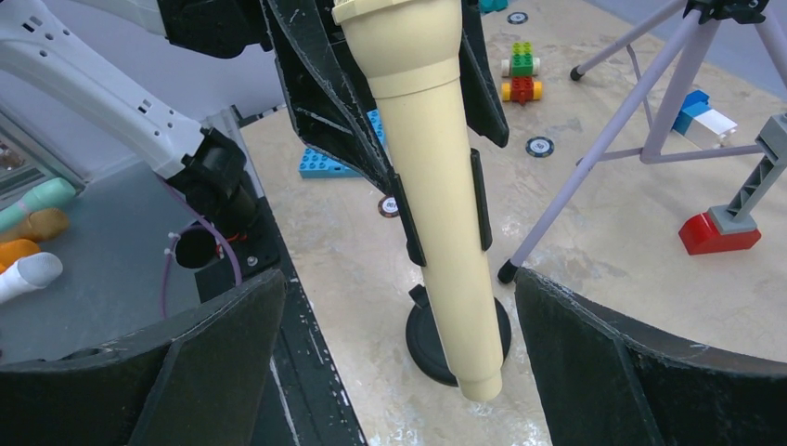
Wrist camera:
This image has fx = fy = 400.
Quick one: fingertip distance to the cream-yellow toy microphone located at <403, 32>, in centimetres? Distance from the fingertips to the cream-yellow toy microphone located at <403, 32>: 9.3 cm.
